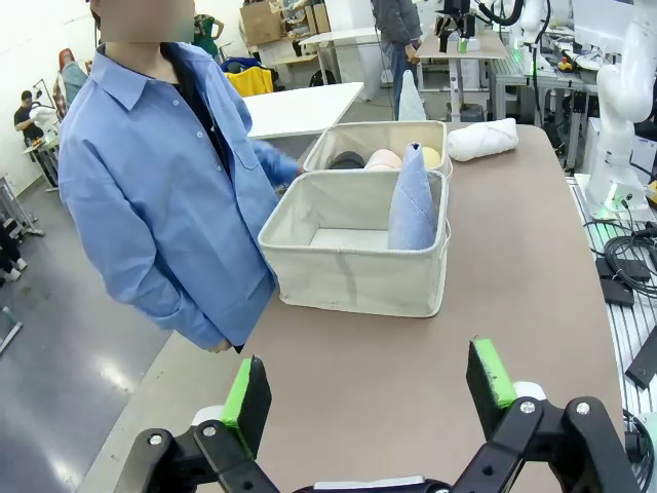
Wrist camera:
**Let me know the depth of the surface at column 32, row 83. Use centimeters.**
332.9

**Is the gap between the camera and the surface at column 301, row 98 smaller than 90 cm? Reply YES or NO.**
NO

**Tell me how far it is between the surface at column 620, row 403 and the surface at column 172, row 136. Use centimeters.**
74.8

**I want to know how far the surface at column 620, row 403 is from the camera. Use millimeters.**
373

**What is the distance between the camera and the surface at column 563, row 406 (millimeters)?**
404

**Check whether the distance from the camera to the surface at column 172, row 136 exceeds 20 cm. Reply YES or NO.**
YES

